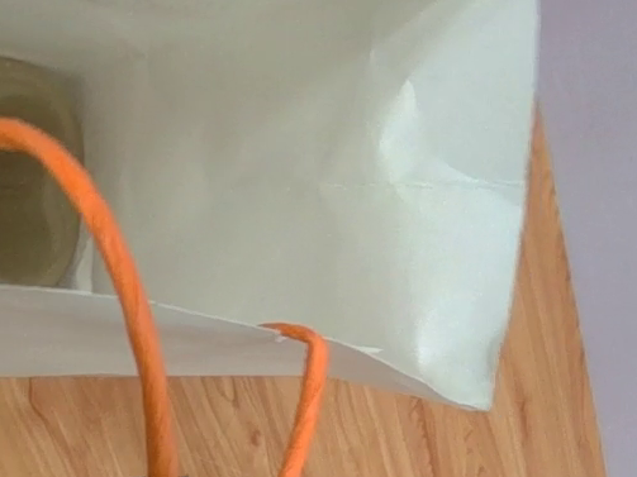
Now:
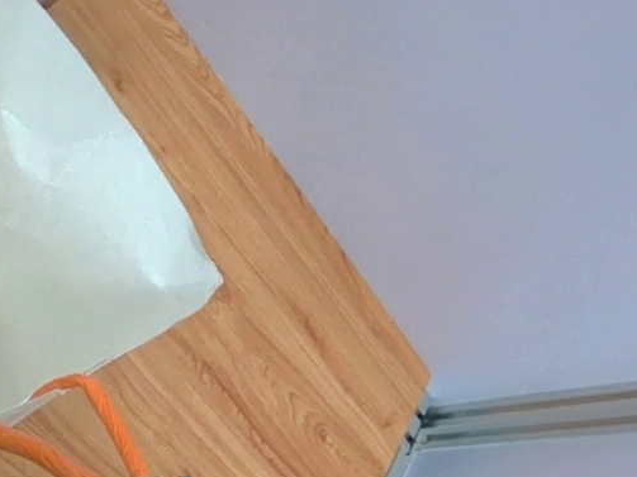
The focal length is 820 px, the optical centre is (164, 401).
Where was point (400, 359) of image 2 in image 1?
out of view
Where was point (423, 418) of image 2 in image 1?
out of view
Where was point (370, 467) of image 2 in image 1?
out of view
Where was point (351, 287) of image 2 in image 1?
[575, 390]
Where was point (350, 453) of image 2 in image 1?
out of view
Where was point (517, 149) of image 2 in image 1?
out of view
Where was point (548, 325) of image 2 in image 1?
out of view
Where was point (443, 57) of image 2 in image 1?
out of view
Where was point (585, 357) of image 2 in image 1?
out of view
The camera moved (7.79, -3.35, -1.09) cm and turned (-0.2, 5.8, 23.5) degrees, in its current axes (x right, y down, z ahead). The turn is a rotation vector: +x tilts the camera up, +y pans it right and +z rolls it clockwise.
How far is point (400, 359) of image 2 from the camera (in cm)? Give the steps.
Same point in image 1: out of view, so can't triangulate
Depth ≈ 75.5 cm
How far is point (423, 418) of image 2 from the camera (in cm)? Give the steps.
Same point in image 1: out of view, so can't triangulate
Depth ≈ 80.9 cm
